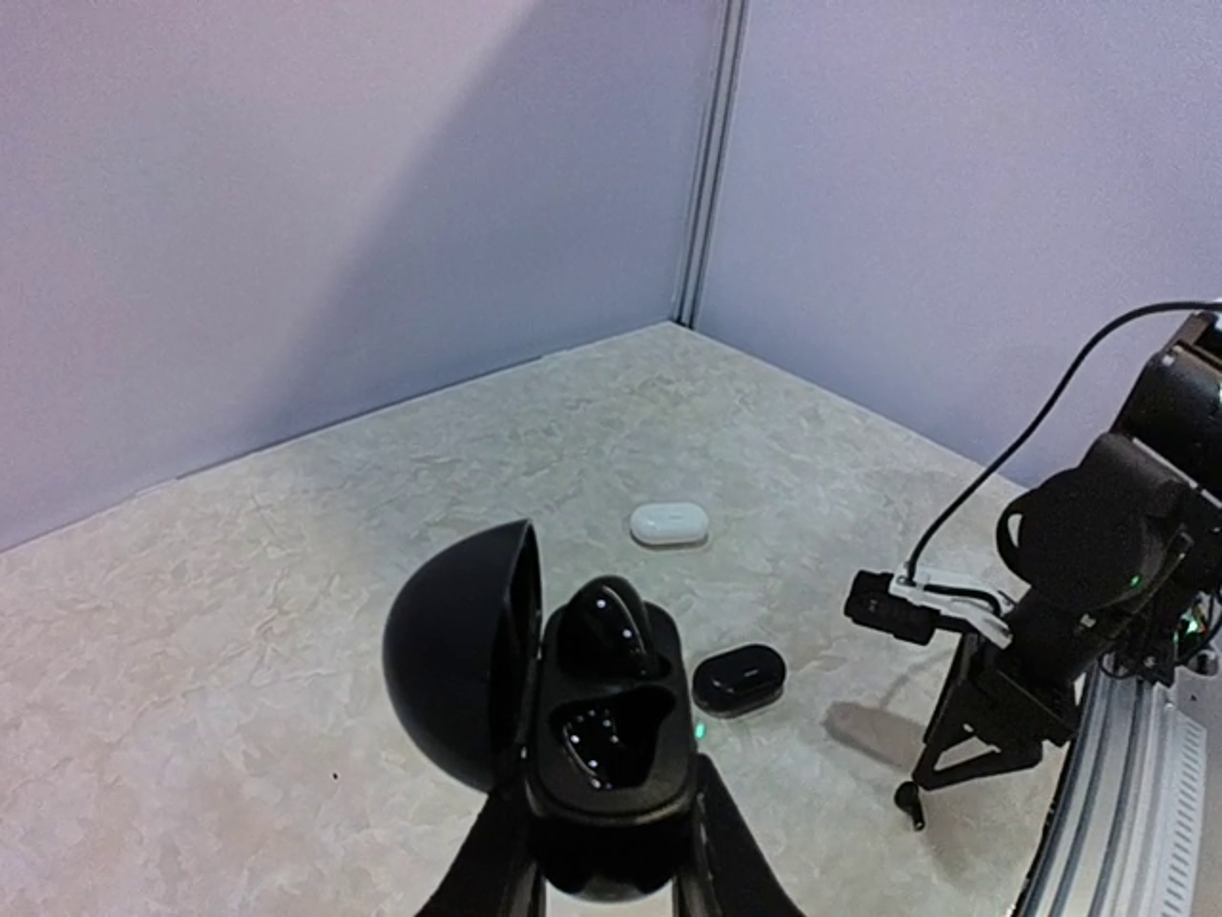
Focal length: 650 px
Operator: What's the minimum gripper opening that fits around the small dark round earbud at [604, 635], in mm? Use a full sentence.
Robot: The real-world width of the small dark round earbud at [604, 635] is close to 13 mm.
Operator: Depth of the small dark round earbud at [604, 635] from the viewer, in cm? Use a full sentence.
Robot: In camera coordinates, the small dark round earbud at [604, 635] has a depth of 9 cm.
